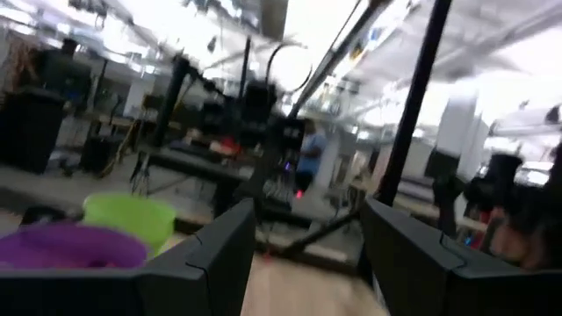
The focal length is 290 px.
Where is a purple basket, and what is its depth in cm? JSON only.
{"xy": [65, 245], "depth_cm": 36.0}
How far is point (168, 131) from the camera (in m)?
1.17
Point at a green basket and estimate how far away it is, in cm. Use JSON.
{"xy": [139, 216], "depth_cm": 55.6}
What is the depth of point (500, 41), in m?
3.46
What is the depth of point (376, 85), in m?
5.00
